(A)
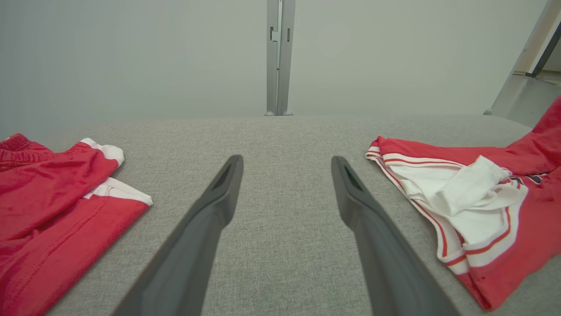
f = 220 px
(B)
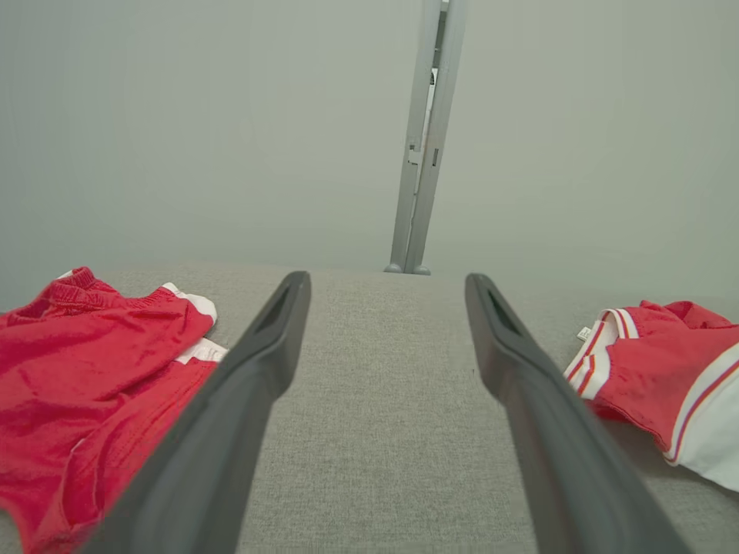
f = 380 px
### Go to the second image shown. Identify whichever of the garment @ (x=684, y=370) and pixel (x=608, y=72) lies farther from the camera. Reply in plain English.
Pixel (x=608, y=72) sits farther back.

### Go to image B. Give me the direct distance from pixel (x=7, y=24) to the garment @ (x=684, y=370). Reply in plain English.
~1034 millimetres

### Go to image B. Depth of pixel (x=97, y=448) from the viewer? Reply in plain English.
About 217 millimetres from the camera.

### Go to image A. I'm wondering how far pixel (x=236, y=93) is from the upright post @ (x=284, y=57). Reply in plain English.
My estimate is 190 millimetres.

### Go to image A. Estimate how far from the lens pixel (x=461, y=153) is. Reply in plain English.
It's about 307 millimetres away.

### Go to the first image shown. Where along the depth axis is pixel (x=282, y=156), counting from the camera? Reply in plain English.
Maybe 296 millimetres.

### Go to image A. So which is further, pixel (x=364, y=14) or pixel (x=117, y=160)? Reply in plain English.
Pixel (x=364, y=14) is further away.

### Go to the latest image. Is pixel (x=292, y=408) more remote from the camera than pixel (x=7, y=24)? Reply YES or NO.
NO

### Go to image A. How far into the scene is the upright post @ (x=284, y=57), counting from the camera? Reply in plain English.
Close to 667 millimetres.

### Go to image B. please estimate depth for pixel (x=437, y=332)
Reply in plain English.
Close to 383 millimetres.

